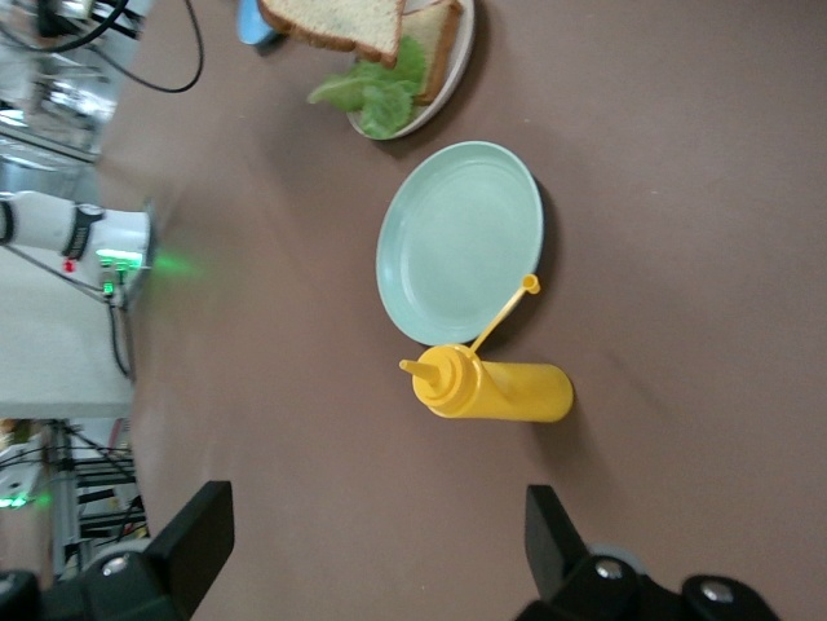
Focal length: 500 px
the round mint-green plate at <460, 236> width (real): 19.5 centimeters.
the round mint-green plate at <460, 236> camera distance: 49.2 centimeters.
